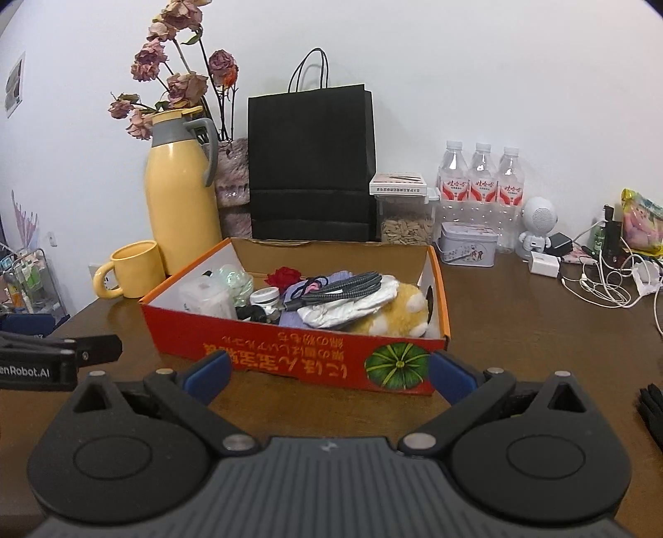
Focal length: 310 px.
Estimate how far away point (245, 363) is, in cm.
30.0
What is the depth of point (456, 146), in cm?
54.3
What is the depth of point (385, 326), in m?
0.301
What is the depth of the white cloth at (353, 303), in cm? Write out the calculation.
Physical span: about 10.0 cm
Edges: (305, 323), (397, 286)
Span in pixels = sqrt((397 - 305)^2 + (323 - 286)^2) = 99 px
Depth = focal length * physical span / span in pixels = 310 * 10.0 / 99 = 31.3 cm
